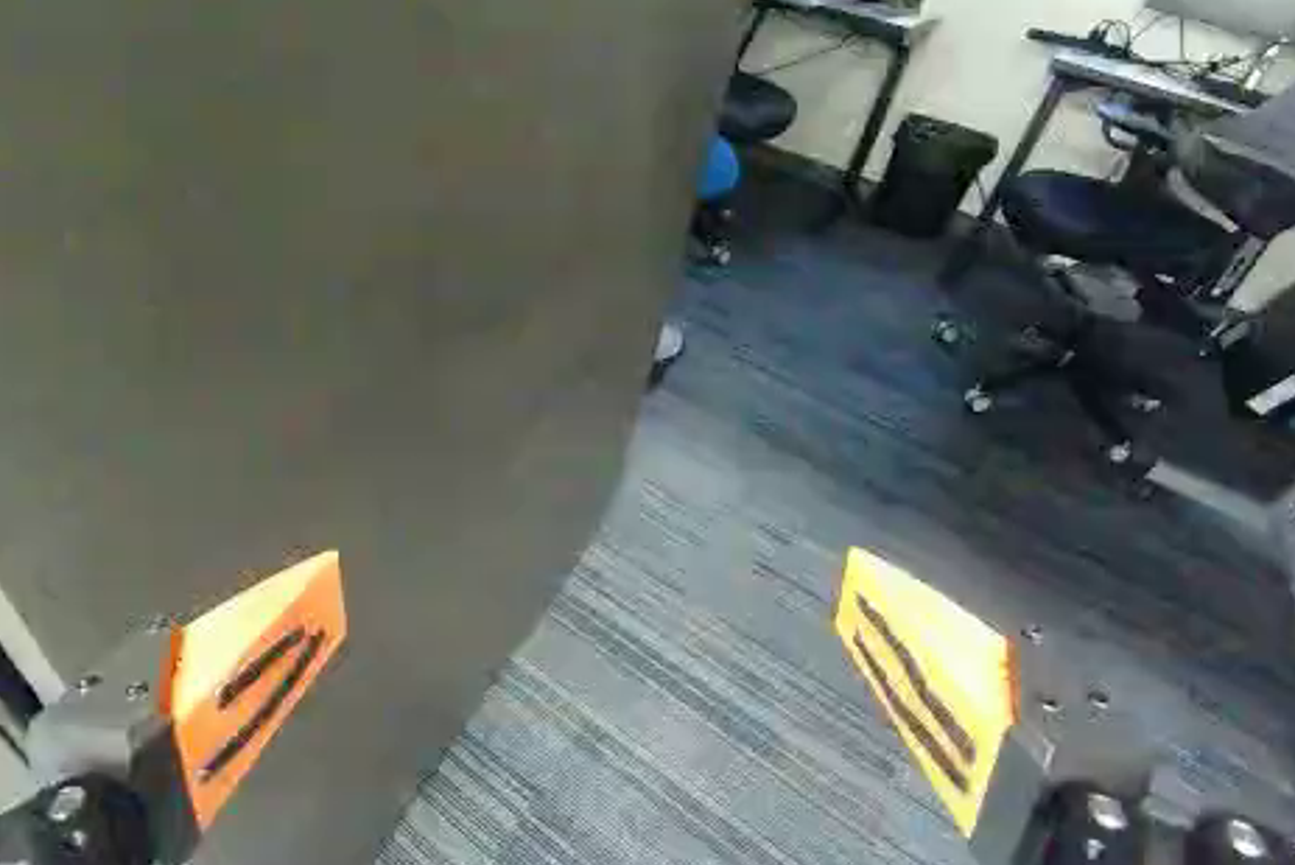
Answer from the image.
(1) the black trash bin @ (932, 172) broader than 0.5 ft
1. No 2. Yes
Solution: 2. Yes
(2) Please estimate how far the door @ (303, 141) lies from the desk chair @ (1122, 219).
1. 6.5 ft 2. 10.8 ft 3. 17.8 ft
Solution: 1. 6.5 ft
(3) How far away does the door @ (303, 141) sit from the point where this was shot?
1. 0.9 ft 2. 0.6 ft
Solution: 1. 0.9 ft
